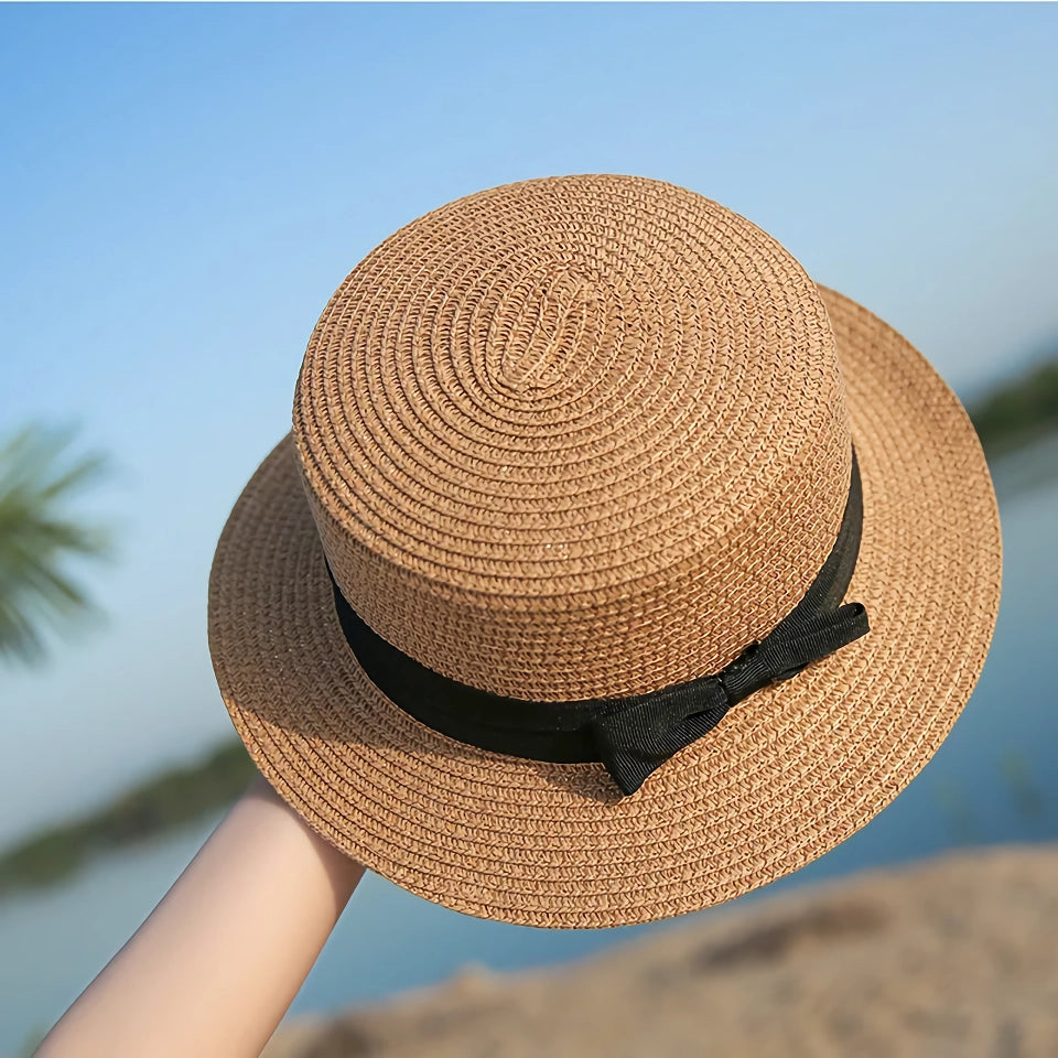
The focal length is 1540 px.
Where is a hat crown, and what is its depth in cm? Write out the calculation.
Position in the image: (576, 436)
Opposite edges: (303, 463), (841, 410)
Size in pixels = sqrt((841 - 303)**2 + (463 - 410)**2) = 541 px
Actual size ~ 18.4 cm
Depth = focal length * actual size / size in pixels = 1540 * 18.4 / 541 = 52.4 cm
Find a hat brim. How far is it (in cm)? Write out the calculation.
Position in the image: (694, 795)
Opposite edges: (276, 784), (997, 607)
Size in pixels = sqrt((997 - 276)**2 + (784 - 607)**2) = 742 px
Actual size ~ 27.5 cm
Depth = focal length * actual size / size in pixels = 1540 * 27.5 / 742 = 57.1 cm
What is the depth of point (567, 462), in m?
0.515
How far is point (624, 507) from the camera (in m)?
0.505
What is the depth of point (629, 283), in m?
0.548
